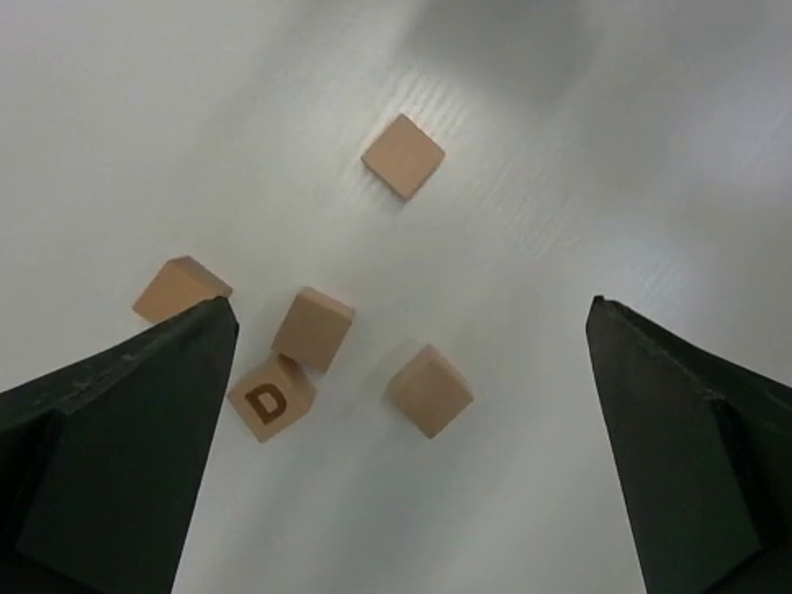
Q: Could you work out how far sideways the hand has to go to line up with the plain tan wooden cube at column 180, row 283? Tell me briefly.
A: 4.5in left.
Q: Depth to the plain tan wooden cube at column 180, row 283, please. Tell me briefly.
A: Somewhere near 11.9in.
